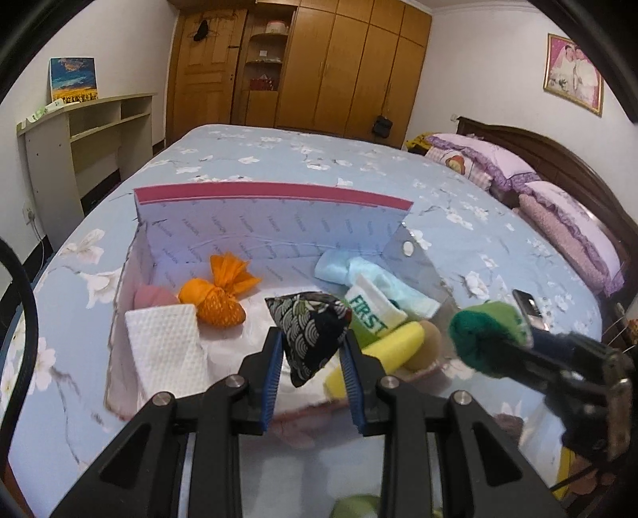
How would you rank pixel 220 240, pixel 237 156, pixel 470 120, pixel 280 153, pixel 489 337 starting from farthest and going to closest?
pixel 470 120 > pixel 280 153 > pixel 237 156 > pixel 220 240 > pixel 489 337

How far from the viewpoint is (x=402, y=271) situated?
27.4 centimetres

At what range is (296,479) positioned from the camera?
12.0cm

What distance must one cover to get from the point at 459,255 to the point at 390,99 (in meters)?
2.779

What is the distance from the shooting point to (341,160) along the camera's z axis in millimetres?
731

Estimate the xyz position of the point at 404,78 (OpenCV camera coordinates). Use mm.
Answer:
(1121, -2276, 2021)

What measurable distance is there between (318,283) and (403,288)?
8.6 cm

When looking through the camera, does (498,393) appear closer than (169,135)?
Yes

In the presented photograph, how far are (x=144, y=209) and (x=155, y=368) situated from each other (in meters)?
0.131

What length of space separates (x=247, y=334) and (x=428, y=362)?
0.489 feet

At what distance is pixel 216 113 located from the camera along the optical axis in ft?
7.871

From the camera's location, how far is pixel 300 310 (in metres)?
0.114

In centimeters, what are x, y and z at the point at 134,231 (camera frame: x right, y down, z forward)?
(-23.1, -5.4, 26.1)

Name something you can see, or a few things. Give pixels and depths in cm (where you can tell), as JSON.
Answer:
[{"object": "pink box", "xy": [271, 190], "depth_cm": 19.9}, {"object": "white cloth", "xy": [164, 351], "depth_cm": 13.0}, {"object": "yellow sponge", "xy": [393, 347], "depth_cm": 14.7}, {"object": "shelf", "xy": [84, 128]}, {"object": "orange pouch", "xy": [217, 295], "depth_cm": 18.6}, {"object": "black patterned beanbag", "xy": [310, 328], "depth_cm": 10.6}]

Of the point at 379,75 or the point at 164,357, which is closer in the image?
the point at 164,357

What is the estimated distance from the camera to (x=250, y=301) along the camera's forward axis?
21.6 centimetres

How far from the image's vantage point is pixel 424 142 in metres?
1.805

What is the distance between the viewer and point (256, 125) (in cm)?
236.5
